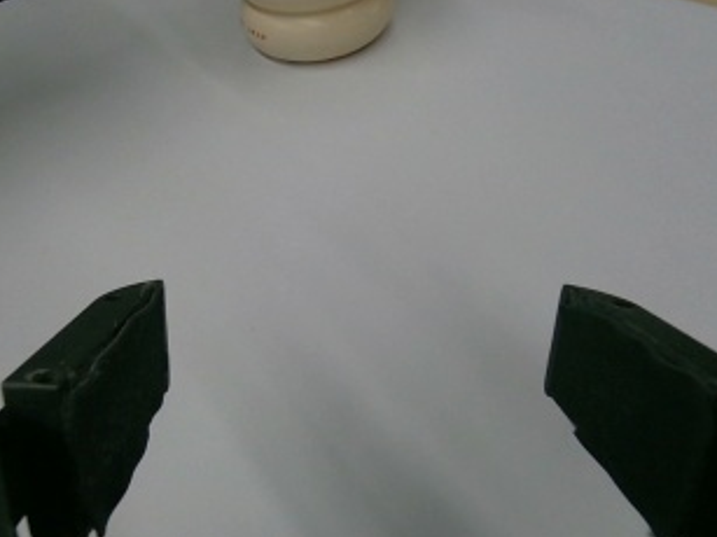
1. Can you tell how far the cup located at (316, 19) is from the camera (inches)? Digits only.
11.8
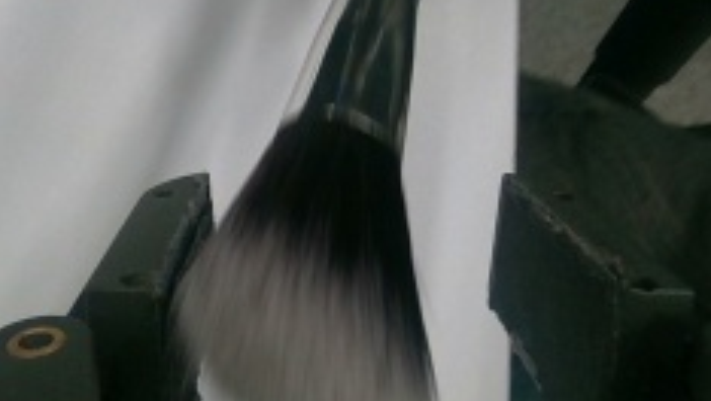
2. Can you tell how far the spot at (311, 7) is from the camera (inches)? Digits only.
8.2
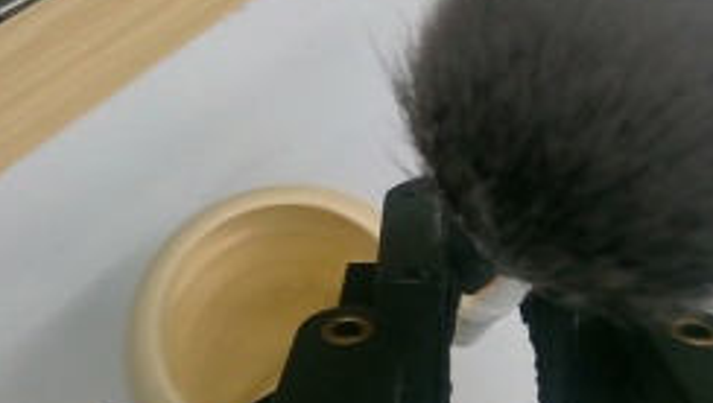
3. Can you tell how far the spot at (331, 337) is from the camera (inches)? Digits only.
2.9
